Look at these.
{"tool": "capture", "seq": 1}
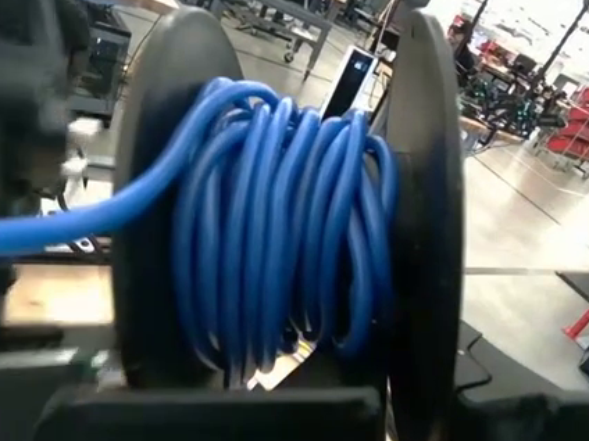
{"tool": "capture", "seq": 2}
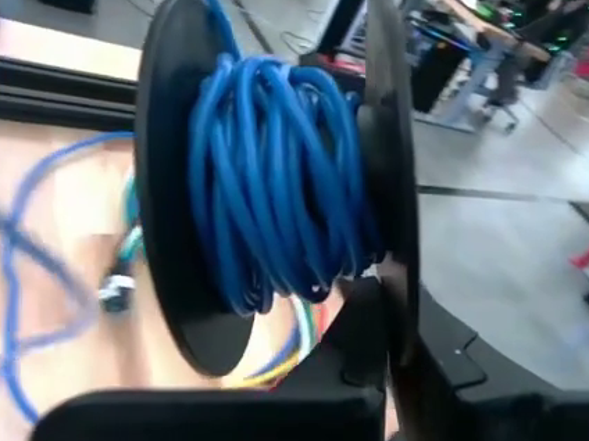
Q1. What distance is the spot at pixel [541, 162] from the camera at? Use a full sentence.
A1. The camera is separated from the spot at pixel [541, 162] by 3.57 m.

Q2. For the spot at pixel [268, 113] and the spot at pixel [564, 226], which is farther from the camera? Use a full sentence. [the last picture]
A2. Comparing the spot at pixel [564, 226] and the spot at pixel [268, 113], the more distant object is the spot at pixel [564, 226].

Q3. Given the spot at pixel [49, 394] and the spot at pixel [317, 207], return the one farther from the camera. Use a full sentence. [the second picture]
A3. Of the spot at pixel [49, 394] and the spot at pixel [317, 207], the one with the larger depth is the spot at pixel [49, 394].

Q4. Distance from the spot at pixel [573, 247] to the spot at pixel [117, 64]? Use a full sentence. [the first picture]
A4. The estimated distance from the spot at pixel [573, 247] to the spot at pixel [117, 64] is 4.04 m.

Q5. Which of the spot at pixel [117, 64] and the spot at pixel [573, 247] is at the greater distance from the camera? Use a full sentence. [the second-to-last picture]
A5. Checking the spot at pixel [117, 64] against the spot at pixel [573, 247], the farther from the camera turns out to be the spot at pixel [573, 247].

